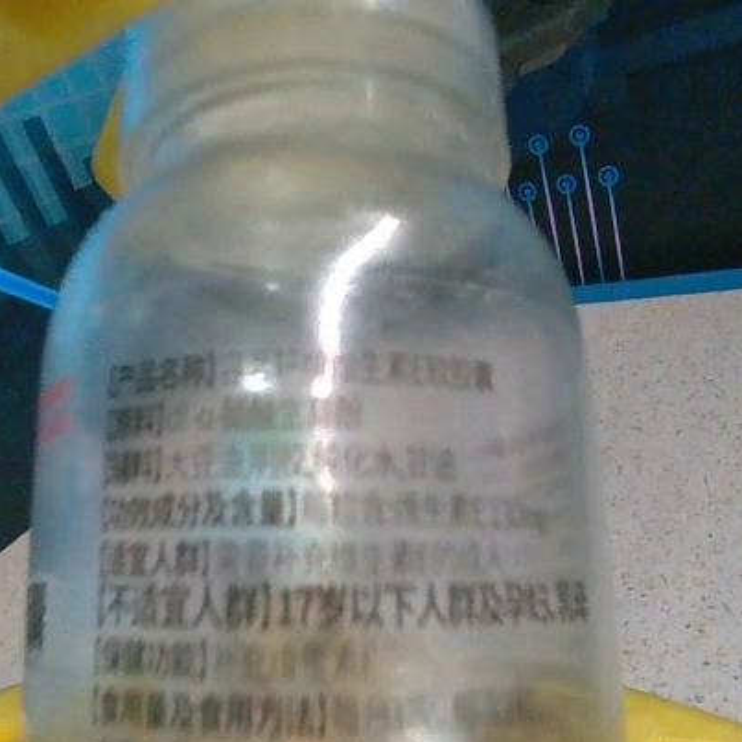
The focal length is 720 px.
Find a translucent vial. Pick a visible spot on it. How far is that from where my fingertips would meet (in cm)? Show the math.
Where the fingertips would meet: at (330, 704), depth ≈ 9.3 cm
Translucent vial: at (323, 654), depth ≈ 4.9 cm
Forward = object depth − fingertip depth = 4.9 − 9.3 = -4.4 cm
Right of the fingertips ≈ -0.1 cm
Down from the fingertips ≈ -2.0 cm
Total distance = √(forward² + right² + down²) = √((-4.4)² + (-0.1)² + (-2.0)²) = 4.8 cm
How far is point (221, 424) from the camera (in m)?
0.051
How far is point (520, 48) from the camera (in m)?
0.112
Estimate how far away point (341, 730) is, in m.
0.047
